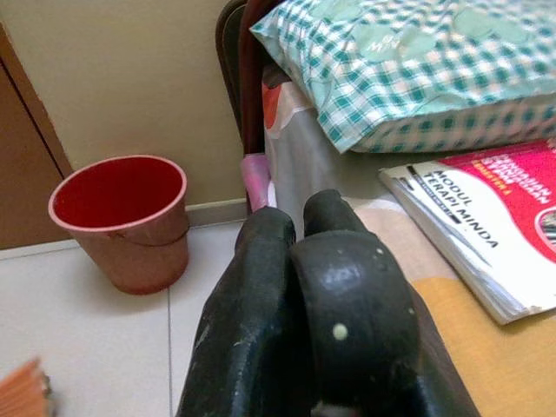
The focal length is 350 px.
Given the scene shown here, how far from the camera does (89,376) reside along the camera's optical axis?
0.79 m

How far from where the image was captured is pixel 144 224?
0.77 metres

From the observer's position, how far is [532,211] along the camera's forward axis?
1.212ft

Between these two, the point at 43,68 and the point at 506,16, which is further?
the point at 43,68

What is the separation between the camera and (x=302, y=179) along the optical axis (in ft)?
1.67

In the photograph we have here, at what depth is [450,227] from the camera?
0.34 meters

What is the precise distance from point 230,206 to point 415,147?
770mm

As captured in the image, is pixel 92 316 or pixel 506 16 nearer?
pixel 506 16

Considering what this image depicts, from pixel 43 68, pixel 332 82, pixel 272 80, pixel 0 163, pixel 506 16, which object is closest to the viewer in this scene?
pixel 332 82

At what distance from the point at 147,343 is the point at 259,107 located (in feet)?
2.00

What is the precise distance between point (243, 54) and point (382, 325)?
2.311 feet

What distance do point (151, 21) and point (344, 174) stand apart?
1.849 feet

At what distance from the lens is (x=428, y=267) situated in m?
0.33

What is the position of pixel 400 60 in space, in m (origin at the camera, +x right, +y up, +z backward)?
(0.135, 0.158, -0.393)

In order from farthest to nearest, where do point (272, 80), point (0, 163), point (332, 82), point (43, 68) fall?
point (0, 163), point (43, 68), point (272, 80), point (332, 82)

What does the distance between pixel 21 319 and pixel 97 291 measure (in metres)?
0.18

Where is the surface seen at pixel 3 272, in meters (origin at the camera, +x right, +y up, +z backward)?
(-0.769, -0.194, -0.983)

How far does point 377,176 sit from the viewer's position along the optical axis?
0.41 m

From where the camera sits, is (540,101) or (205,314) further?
(540,101)

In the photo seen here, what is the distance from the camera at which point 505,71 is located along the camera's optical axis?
40.1 cm

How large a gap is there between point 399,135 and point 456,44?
14.1cm

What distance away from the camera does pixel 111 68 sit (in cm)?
76.9

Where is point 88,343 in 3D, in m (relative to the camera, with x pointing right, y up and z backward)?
(-0.456, -0.336, -0.840)
